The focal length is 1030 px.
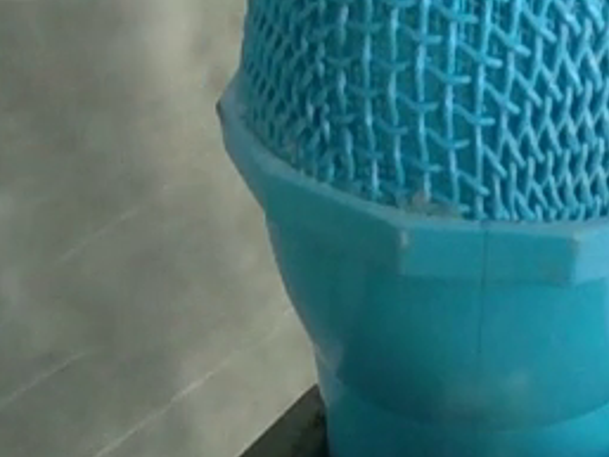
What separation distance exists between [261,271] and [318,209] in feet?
0.461

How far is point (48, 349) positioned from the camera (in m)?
0.196

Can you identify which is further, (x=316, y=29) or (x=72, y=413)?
(x=72, y=413)

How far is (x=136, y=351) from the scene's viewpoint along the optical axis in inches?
8.20

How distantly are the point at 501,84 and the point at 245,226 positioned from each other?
0.466ft

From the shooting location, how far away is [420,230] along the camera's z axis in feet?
0.264

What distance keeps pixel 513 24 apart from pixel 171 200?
13.3 centimetres

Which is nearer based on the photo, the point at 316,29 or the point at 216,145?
the point at 316,29

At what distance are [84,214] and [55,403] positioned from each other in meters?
0.036

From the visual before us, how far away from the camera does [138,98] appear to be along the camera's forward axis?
0.193 metres

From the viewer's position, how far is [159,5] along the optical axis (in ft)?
0.628

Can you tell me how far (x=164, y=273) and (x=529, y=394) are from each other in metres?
0.126

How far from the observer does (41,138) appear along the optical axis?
183mm

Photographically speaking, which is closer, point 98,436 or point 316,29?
point 316,29

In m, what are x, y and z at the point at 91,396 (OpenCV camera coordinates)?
(-0.039, 0.032, 0.205)

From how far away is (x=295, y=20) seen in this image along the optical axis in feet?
0.283

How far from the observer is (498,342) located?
87mm

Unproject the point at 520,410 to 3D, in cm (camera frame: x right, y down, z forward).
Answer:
(2.0, 1.7, 9.2)

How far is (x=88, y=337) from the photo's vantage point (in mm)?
200

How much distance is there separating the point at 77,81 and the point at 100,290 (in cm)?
3.9

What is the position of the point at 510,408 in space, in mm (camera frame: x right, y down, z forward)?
(19, 17, 92)
